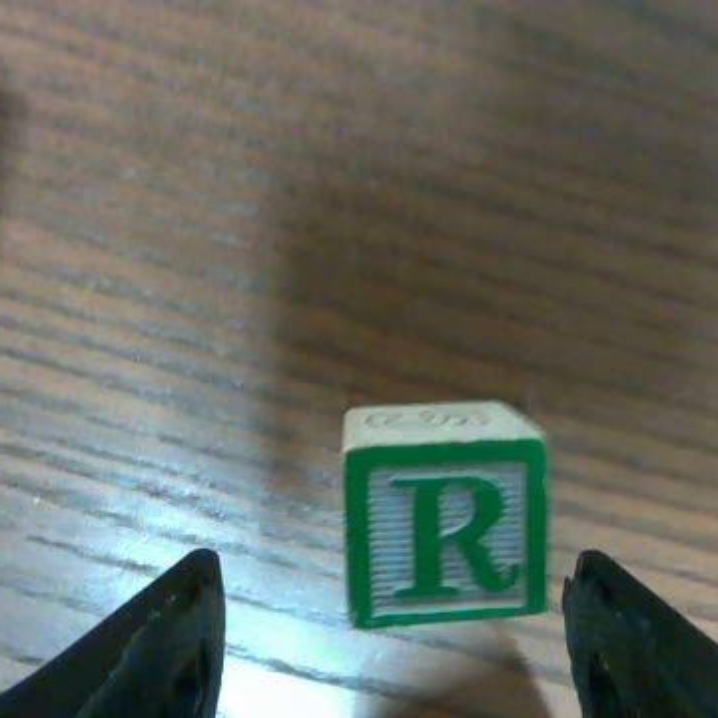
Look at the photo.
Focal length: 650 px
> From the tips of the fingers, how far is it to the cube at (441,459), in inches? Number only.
0.8
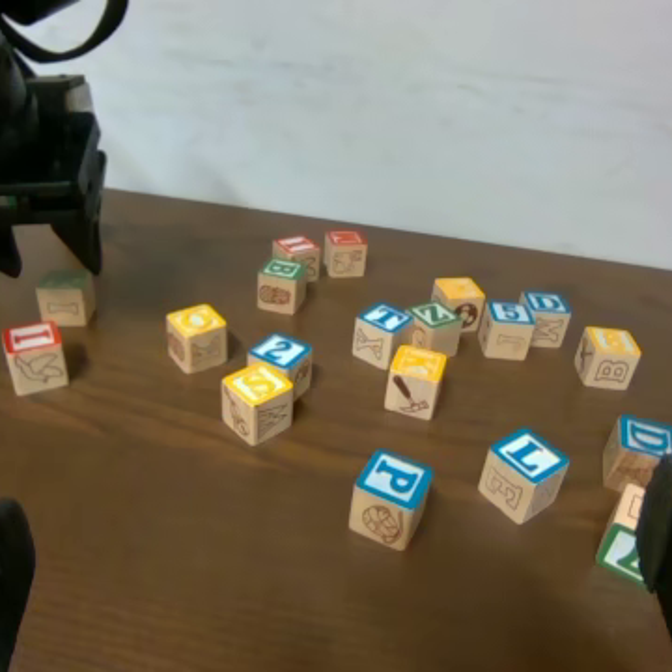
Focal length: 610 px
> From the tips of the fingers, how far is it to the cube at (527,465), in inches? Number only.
9.1
